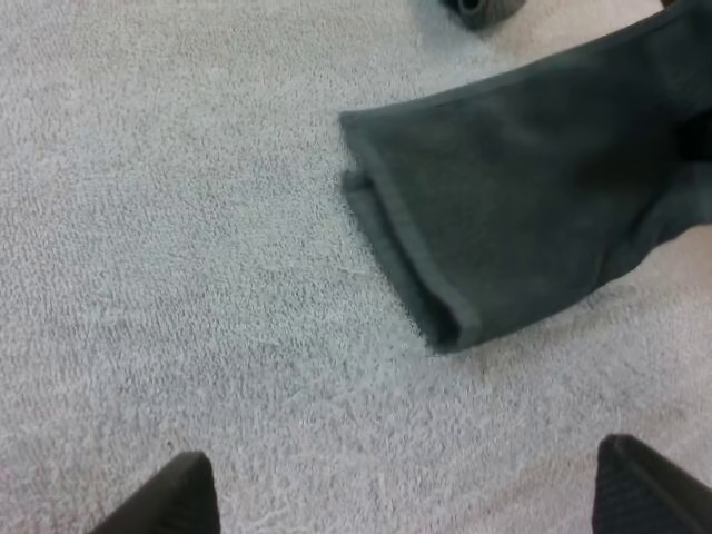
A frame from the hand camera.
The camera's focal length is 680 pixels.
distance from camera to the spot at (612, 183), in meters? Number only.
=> 0.463
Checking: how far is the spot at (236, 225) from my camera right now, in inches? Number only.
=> 12.7
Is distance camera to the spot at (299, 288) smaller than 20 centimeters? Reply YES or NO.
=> NO
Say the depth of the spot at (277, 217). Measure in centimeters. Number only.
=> 33.6
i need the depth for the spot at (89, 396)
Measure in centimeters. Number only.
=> 26.6
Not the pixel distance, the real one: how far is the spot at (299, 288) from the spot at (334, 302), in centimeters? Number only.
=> 1.9
